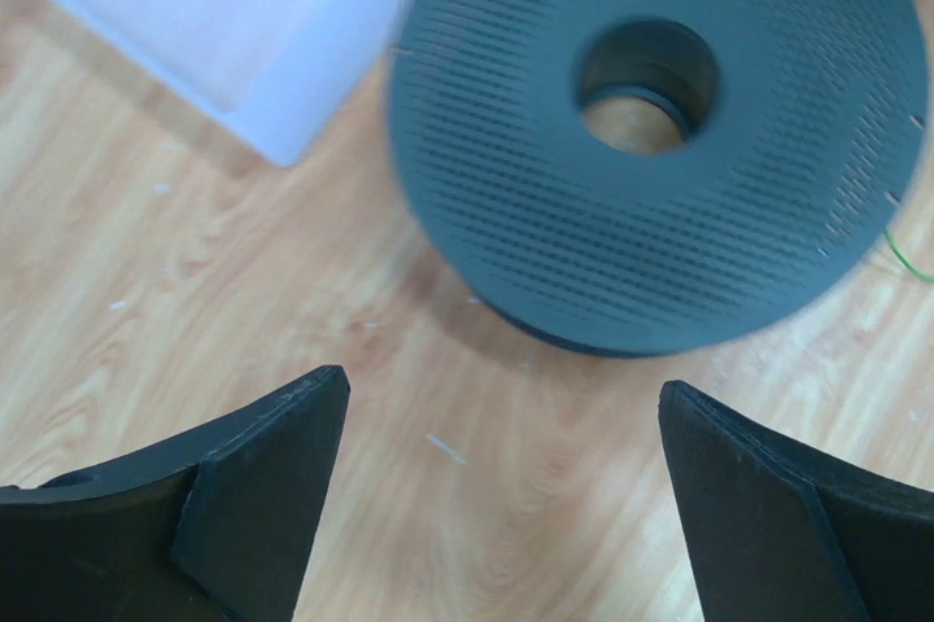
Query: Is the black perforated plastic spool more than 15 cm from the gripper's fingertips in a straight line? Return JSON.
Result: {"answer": false}
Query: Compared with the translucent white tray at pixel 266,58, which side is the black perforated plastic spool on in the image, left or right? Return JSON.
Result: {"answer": "right"}
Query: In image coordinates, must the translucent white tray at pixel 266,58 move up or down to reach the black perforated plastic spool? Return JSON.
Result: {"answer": "down"}
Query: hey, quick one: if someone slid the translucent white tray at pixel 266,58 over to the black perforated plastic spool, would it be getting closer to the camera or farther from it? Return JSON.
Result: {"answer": "closer"}
